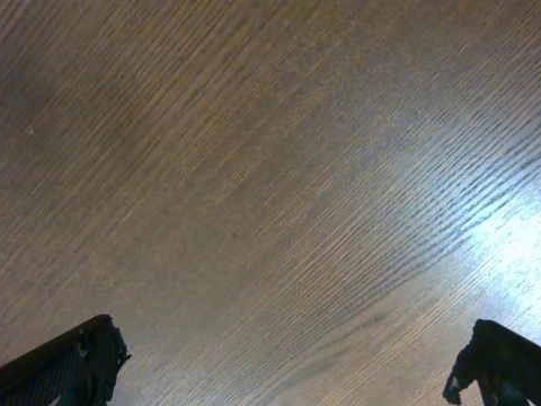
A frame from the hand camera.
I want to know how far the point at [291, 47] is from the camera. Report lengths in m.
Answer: 0.200 m
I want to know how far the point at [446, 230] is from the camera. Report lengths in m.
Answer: 0.228 m
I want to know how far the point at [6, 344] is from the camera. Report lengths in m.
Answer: 0.244 m
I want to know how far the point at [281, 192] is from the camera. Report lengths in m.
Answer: 0.220 m
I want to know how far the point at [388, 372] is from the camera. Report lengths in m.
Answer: 0.254 m
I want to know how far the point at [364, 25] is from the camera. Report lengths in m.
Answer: 0.197 m
